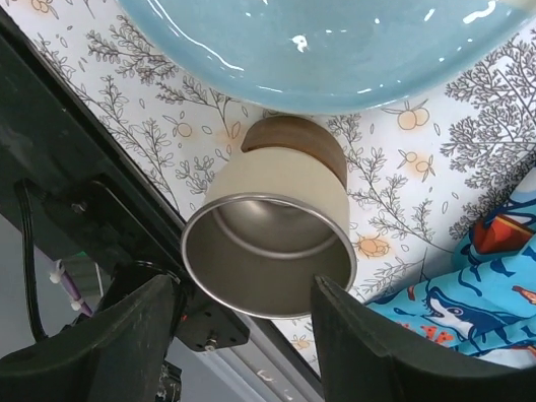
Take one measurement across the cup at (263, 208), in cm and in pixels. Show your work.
Real size: about 10.0 cm
Edge pixels: (255, 124), (275, 318)
Size in the image = sqrt((275 - 255)^2 + (318 - 124)^2) = 195 px
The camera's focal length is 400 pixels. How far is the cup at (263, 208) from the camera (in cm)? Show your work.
Distance = focal length * real size / size in the image = 400 * 10.0 / 195 = 20.5 cm
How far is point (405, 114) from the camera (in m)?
0.203
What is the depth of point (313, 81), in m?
0.193
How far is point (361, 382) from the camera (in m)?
0.084
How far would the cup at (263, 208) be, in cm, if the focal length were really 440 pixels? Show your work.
Distance = focal length * real size / size in the image = 440 * 10.0 / 195 = 22.6 cm
